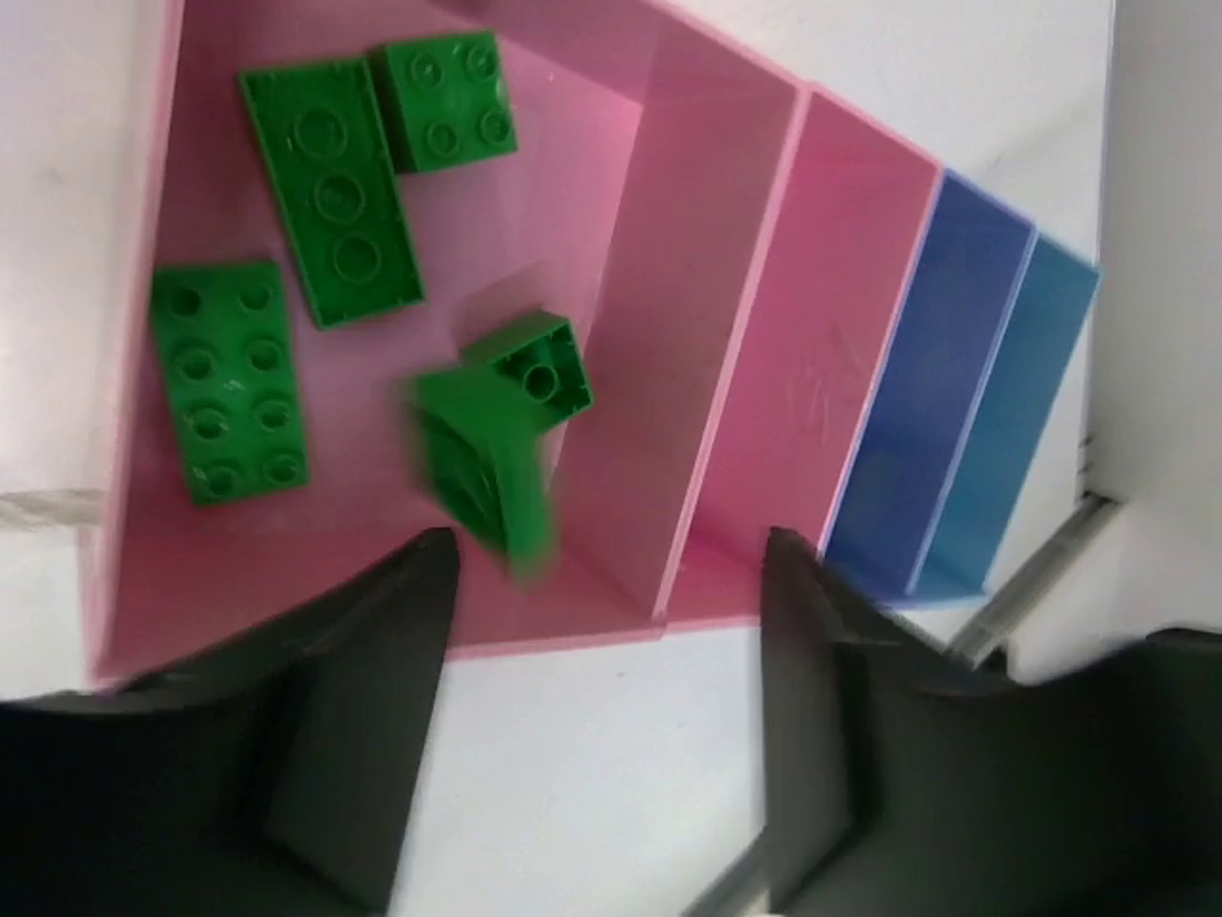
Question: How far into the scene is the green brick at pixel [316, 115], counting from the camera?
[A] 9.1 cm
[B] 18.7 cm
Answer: B

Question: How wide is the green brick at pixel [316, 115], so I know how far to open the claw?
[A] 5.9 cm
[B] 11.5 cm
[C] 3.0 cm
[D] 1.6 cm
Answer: C

